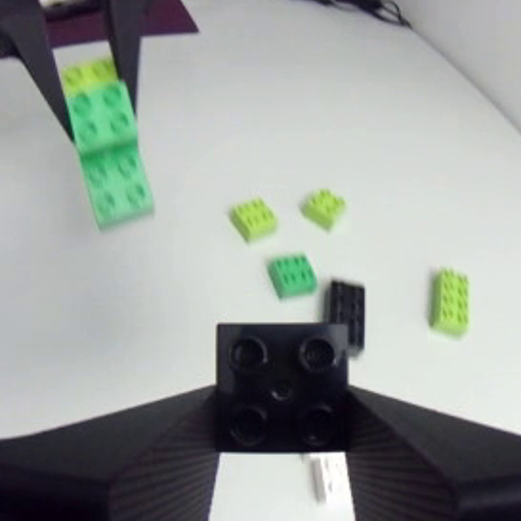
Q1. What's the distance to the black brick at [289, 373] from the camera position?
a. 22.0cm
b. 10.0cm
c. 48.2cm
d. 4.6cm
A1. b

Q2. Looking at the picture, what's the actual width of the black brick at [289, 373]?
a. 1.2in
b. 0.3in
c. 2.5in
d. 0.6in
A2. a

